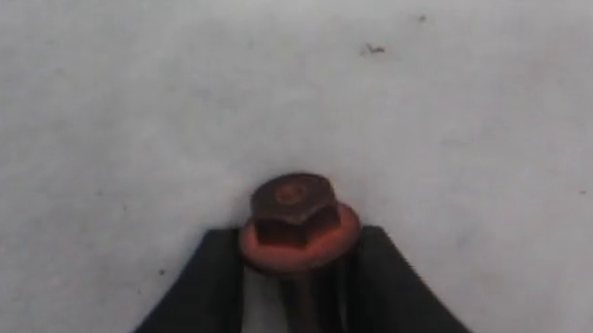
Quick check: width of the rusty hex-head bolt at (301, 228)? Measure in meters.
0.016 m

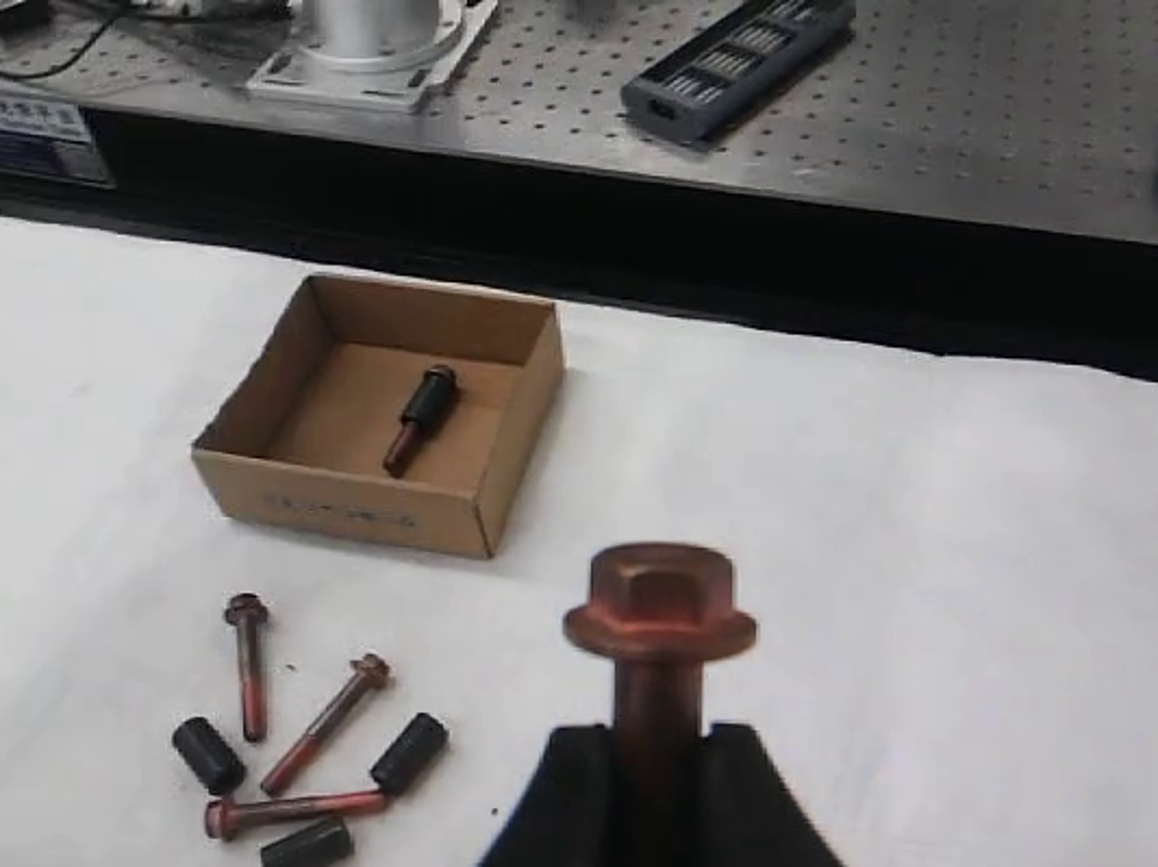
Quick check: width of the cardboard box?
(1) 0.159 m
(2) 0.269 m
(1) 0.159 m

